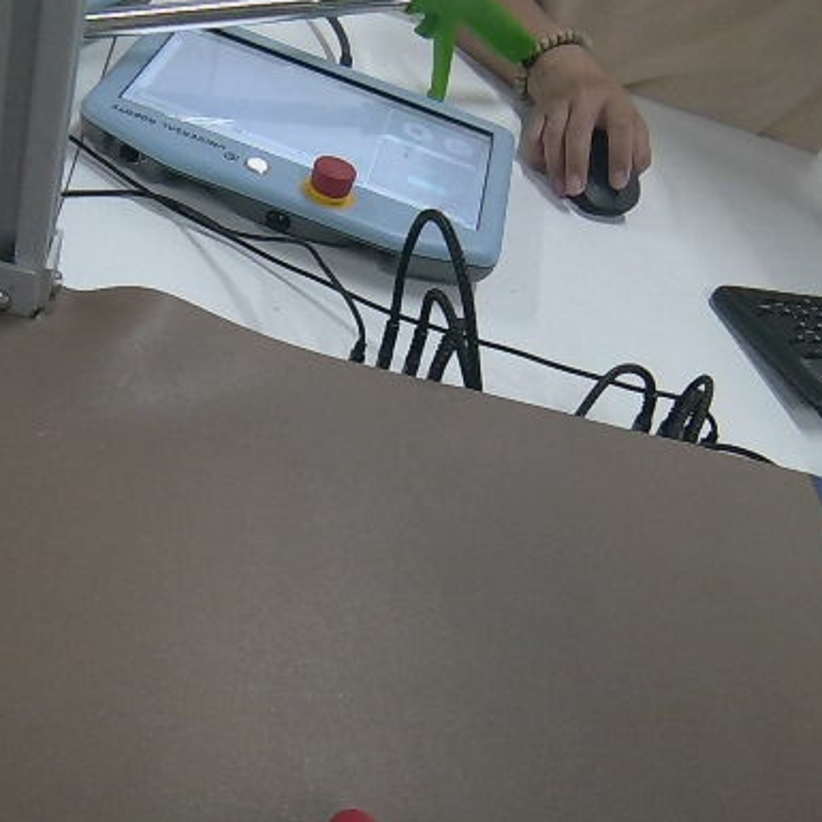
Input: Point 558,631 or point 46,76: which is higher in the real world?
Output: point 46,76
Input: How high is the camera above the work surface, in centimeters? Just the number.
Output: 26.3
